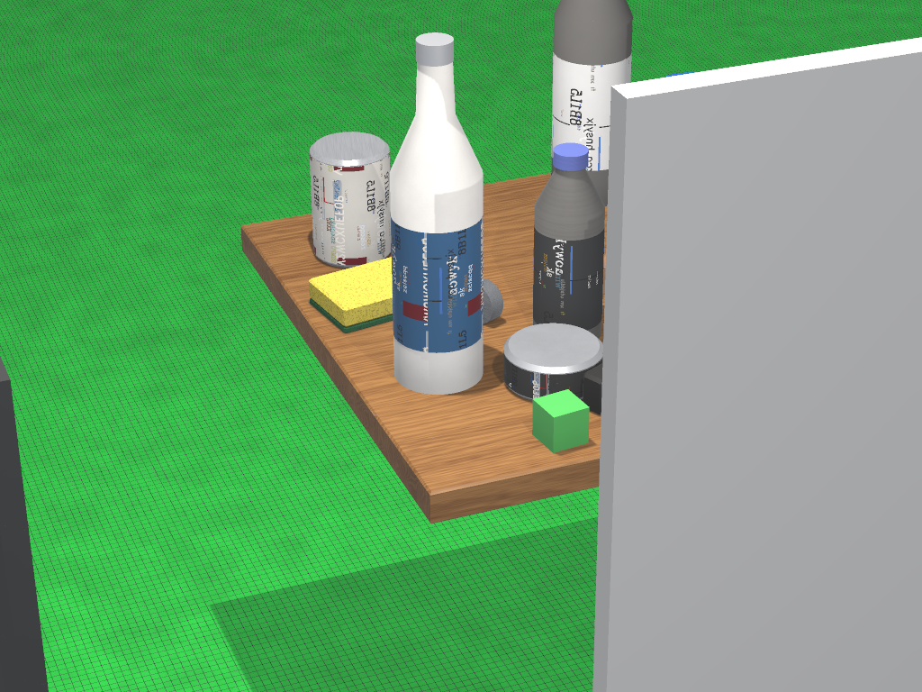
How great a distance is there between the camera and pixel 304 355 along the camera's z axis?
3114mm

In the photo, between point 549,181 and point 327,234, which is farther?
point 327,234

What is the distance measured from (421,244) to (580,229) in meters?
0.16

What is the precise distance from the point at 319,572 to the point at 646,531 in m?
1.37

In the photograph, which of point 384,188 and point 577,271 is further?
point 384,188

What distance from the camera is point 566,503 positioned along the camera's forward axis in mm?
2765

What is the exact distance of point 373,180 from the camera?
196.7cm

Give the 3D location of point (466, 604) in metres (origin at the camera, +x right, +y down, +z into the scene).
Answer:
(0.007, 0.310, 2.572)

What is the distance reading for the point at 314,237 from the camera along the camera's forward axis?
6.603 ft

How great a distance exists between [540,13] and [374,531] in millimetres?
1911

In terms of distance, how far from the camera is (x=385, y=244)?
2010mm

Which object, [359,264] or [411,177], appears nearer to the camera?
[411,177]

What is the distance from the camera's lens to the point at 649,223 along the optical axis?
120.3 centimetres

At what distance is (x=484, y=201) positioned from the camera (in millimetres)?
2134

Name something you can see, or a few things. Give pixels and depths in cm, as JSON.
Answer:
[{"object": "can", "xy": [549, 359], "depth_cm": 177.8}]

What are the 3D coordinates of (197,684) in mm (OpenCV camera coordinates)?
(-300, 385, 2439)

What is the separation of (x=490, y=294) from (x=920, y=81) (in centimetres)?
70.9

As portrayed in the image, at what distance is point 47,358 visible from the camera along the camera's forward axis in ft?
10.21
